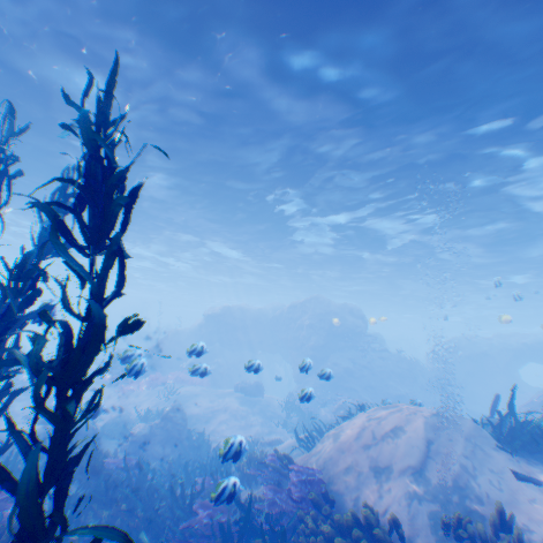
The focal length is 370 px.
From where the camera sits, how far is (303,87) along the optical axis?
11.2 metres

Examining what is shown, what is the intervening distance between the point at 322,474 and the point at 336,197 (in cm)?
1300

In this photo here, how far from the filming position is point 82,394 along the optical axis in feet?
11.6

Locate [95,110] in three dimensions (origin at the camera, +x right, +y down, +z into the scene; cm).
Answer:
(-654, -601, 1361)

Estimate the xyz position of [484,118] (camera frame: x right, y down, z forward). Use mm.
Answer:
(6916, -4984, 11678)

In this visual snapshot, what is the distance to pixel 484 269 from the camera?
2810 centimetres

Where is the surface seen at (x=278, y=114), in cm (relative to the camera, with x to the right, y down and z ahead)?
(24, -548, 1268)

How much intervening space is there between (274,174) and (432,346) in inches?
962

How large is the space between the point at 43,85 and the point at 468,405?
3312 centimetres

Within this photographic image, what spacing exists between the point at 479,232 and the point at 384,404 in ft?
47.1

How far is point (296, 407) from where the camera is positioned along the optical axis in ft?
76.9

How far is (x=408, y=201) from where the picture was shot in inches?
714

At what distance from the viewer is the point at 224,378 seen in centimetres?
3005

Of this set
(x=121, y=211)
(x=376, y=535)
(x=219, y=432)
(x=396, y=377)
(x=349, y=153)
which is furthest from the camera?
(x=396, y=377)

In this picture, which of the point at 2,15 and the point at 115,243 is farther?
the point at 2,15

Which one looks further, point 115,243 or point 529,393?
point 529,393

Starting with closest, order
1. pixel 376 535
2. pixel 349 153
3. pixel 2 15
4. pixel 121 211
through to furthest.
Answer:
pixel 376 535 → pixel 2 15 → pixel 349 153 → pixel 121 211

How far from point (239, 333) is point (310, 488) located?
77.8ft

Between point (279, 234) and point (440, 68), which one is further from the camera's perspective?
point (279, 234)

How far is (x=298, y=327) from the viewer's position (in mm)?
30941

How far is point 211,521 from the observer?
8.44 m

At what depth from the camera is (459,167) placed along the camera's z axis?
1469 cm

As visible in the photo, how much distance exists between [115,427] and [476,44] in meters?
20.4
